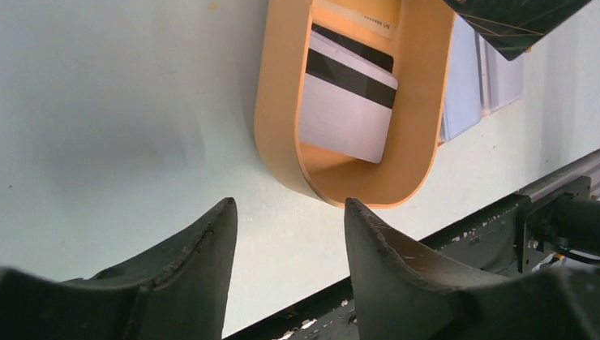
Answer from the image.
Q: I'd like the distance from the camera to pixel (242, 186).
A: approx. 17.9 cm
Q: which is nearer, pixel (285, 27) or pixel (348, 148)
A: pixel (285, 27)
Q: what's the real distance pixel (348, 148) to pixel (425, 118)
A: approx. 4.8 cm
Q: Is pixel (320, 252) more distant from the camera than 10 cm?
A: yep
Q: Can you tell how far pixel (490, 88) is from the camera?
A: approx. 29.0 cm
Q: What's the distance from my viewpoint to pixel (425, 118)?
A: approx. 20.3 cm
Q: Between pixel (320, 252) and pixel (212, 211), how far is it?
A: approx. 10.8 cm
